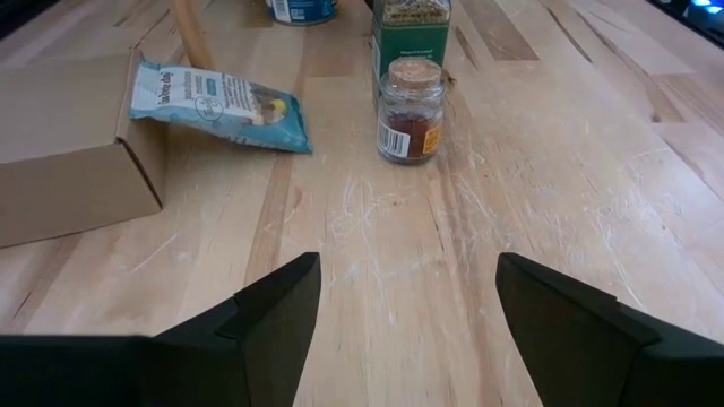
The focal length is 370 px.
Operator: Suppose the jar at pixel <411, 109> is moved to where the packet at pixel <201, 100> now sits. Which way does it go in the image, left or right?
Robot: left
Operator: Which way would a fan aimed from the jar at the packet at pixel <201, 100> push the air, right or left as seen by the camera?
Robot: left
